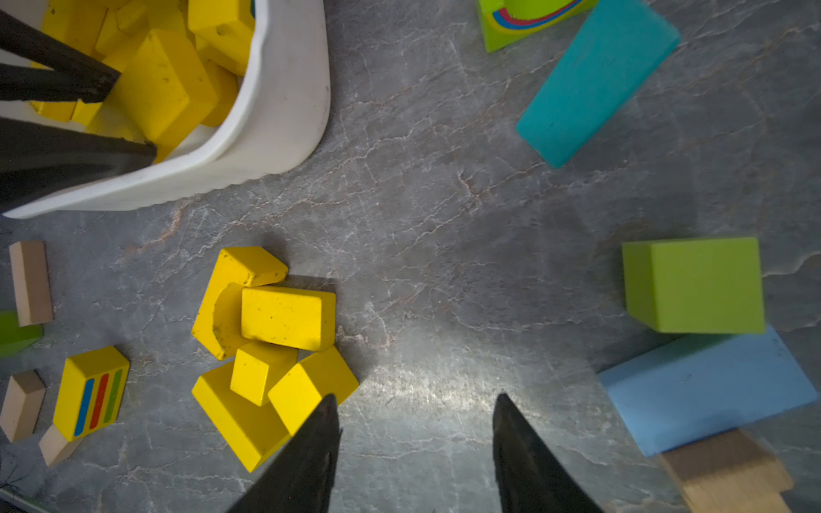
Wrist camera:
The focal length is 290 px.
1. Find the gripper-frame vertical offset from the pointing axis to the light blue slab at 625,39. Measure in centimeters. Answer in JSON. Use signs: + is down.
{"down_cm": -10.4}
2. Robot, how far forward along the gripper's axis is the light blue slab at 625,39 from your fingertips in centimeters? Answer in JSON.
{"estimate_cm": 5.8}
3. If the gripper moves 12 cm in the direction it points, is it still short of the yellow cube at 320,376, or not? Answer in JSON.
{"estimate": false}
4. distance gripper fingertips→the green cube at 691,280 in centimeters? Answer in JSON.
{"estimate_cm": 10.4}
